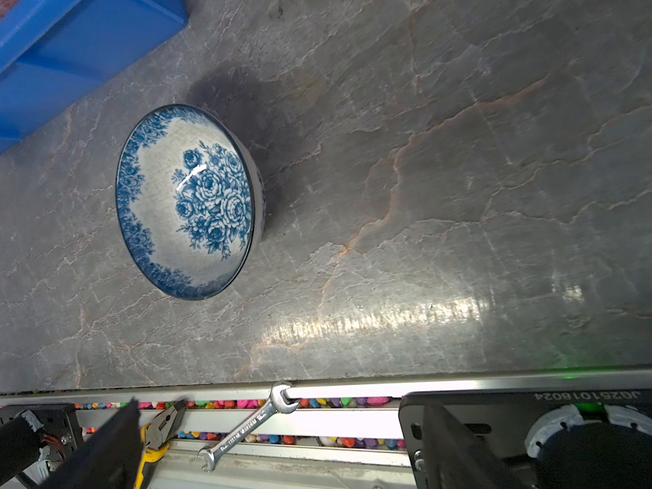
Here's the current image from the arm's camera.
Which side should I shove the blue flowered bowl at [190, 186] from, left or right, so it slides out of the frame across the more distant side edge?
left
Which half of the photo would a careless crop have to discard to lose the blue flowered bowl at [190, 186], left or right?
left
